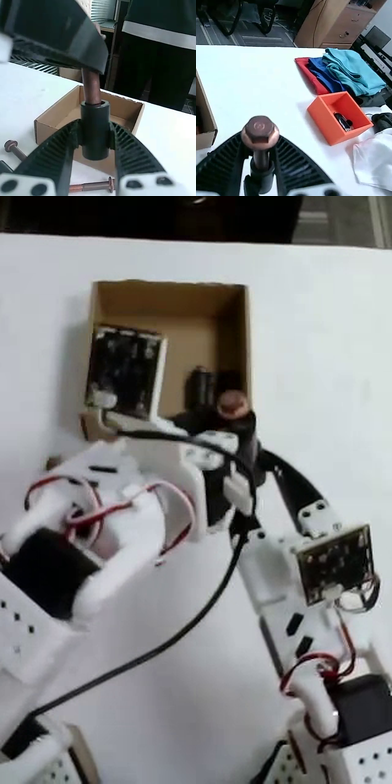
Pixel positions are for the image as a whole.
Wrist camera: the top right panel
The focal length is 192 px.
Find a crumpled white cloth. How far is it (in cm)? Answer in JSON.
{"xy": [380, 158], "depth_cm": 40.0}
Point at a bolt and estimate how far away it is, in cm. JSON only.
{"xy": [259, 129], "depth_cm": 10.9}
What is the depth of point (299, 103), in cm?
45.6
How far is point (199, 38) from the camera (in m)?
1.459
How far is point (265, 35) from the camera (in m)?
1.846
